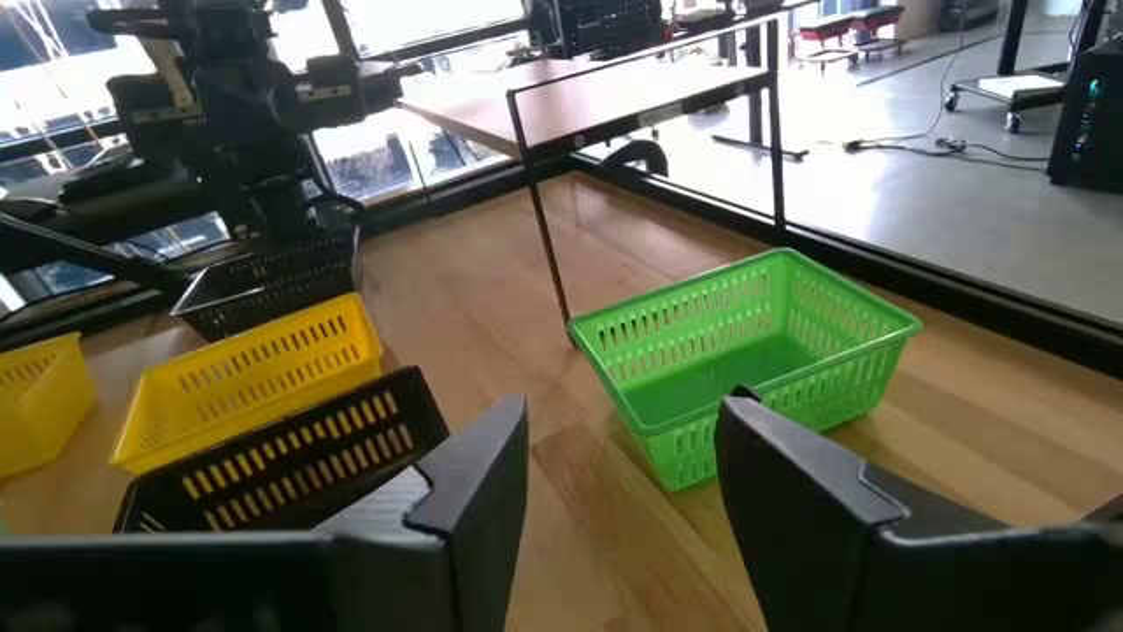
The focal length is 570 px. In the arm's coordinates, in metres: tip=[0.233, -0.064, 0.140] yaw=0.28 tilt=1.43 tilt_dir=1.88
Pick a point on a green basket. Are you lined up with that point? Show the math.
Green basket: at (746, 359)
Going straight down, the gripper lands: below the picture
Error right in the picture: about 0.075 m
Error up in the picture: about 0.226 m
Picture right, in the arm's axes = (cos(yaw), sin(yaw)) = (cos(0.28), sin(0.28)) = (0.961, 0.276)
Picture up, in the arm's axes = (-sin(yaw), cos(yaw)) = (-0.276, 0.961)
Move = error right * picture right + error up * picture up = 0.075 * (0.961, 0.276) + 0.226 * (-0.276, 0.961) = (0.010, 0.238) m
New position = tip + move = (0.233, -0.064) + (0.010, 0.238) = (0.243, 0.174) m
Distance to move = sqrt(0.010^2 + 0.238^2) = 0.238 m
Lined up (within 0.02 m)? 0.238 >= 0.02, so no
